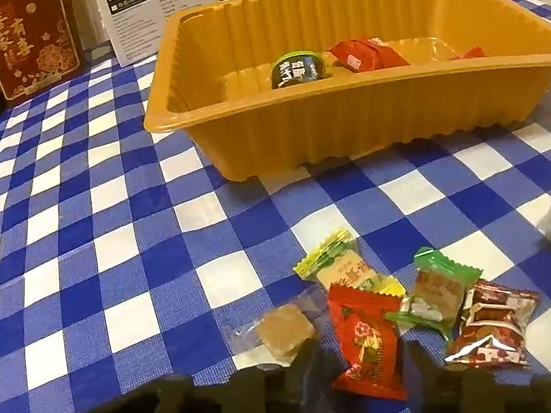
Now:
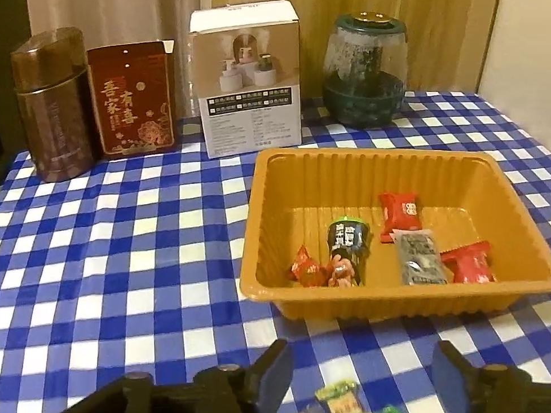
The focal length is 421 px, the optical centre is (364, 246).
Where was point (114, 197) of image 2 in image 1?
[17, 135]
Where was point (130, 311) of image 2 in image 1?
[31, 240]
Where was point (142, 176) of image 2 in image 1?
[48, 106]
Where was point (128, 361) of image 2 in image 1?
[29, 301]
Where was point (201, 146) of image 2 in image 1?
[112, 61]
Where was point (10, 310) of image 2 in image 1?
out of view
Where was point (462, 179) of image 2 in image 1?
[423, 2]
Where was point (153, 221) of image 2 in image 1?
[58, 139]
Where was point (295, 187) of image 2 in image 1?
[220, 46]
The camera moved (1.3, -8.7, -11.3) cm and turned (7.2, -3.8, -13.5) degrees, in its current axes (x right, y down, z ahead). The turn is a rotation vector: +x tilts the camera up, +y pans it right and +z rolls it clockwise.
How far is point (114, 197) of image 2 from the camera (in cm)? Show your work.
Same point in image 1: (17, 135)
Lens distortion: too large to triangulate
Depth by eye ≈ 45.6 cm
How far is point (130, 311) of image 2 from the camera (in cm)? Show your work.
Same point in image 1: (31, 240)
Lens distortion: too large to triangulate
Depth by eye ≈ 34.4 cm
